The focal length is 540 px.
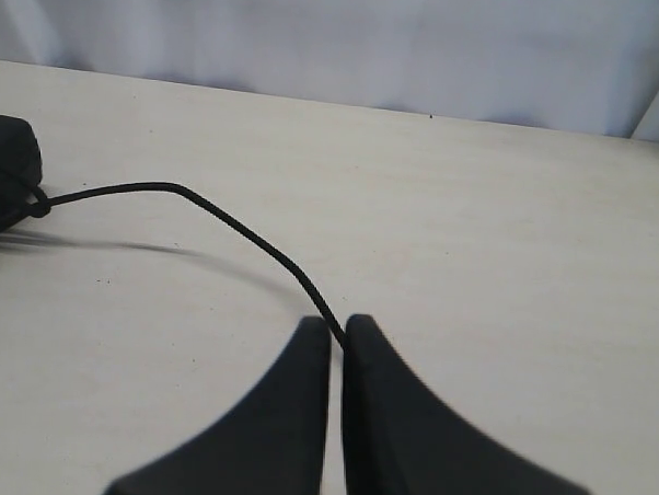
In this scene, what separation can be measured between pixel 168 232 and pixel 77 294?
9.0cm

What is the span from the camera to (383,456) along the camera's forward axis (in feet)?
0.213

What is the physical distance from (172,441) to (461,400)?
0.176 meters

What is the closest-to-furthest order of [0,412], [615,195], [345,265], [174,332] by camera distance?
[0,412]
[174,332]
[345,265]
[615,195]

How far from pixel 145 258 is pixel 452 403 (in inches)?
9.66

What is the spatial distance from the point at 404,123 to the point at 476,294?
1.044 ft

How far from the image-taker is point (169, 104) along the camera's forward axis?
2.077 ft

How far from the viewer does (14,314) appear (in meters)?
0.354

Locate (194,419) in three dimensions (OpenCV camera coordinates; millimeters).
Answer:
(-77, 98, 310)

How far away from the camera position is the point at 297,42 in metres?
0.662

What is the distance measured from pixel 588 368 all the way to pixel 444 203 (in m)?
0.210

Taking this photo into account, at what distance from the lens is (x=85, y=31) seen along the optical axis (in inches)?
25.97

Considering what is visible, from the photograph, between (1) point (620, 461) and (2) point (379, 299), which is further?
(2) point (379, 299)

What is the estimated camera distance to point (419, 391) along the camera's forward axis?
85 mm

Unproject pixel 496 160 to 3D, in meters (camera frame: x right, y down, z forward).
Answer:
(0.195, -0.102, 0.632)

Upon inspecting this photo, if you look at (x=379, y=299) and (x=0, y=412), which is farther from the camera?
(x=379, y=299)

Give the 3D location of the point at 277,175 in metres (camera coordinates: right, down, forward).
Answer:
(-0.052, -0.072, 0.535)

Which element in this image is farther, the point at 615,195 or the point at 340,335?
the point at 615,195

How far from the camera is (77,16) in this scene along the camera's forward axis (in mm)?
650

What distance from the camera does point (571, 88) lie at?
69.5cm

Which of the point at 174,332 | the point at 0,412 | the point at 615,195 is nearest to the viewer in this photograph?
the point at 0,412

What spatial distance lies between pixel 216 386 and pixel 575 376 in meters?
0.241

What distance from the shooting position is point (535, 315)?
0.422 meters
